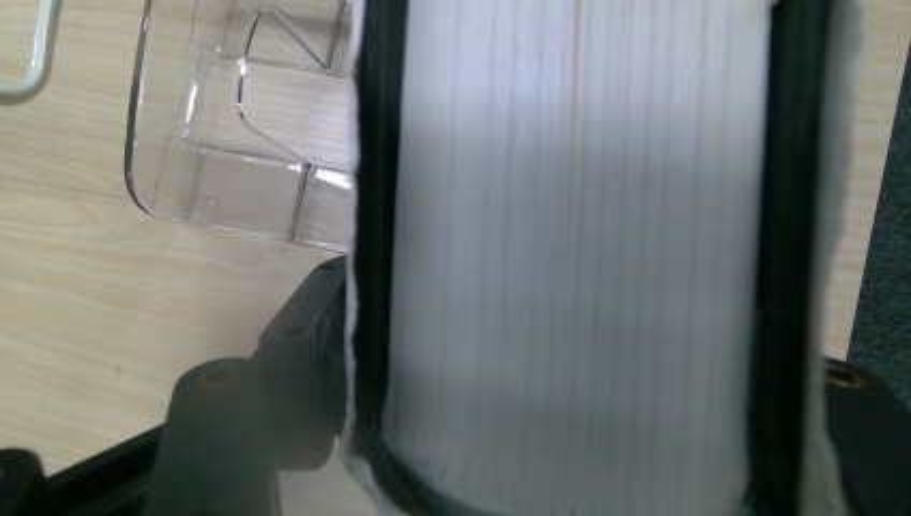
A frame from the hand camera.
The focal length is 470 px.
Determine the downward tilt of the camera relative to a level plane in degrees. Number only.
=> 82
